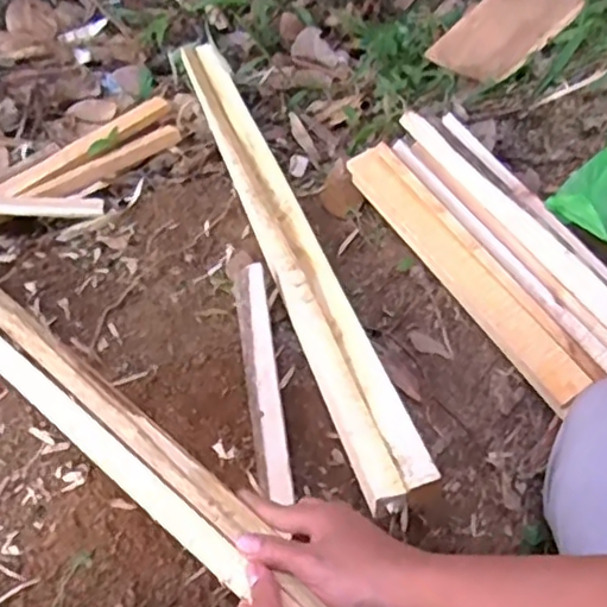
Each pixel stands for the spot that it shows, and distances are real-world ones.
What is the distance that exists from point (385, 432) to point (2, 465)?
422mm

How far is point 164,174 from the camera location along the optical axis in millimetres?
1144

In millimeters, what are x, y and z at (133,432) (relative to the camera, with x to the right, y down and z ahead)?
(-152, 116, 638)

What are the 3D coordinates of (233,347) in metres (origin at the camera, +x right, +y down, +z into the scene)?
(-0.077, 0.049, 0.781)

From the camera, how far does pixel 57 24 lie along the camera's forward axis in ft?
4.693

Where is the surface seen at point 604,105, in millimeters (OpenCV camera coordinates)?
(393, -259, 911)

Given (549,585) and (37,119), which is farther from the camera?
(37,119)

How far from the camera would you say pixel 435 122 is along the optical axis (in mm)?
871

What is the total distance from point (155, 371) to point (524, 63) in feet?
2.195

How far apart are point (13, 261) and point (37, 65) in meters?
0.575

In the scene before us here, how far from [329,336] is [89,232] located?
46.5 cm

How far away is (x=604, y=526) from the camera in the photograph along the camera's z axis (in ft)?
1.826

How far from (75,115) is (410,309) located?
77.1cm

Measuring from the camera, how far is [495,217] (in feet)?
2.624

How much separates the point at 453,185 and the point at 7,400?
1.849ft

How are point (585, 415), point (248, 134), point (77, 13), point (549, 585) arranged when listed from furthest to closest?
point (77, 13)
point (248, 134)
point (585, 415)
point (549, 585)

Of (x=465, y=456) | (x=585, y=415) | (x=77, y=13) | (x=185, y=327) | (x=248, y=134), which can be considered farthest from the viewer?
(x=77, y=13)

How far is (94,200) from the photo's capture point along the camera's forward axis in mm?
1085

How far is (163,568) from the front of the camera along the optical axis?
2.302ft

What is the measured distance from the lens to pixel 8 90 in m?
1.317

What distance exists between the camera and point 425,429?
28.50 inches

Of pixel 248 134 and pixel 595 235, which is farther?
pixel 248 134
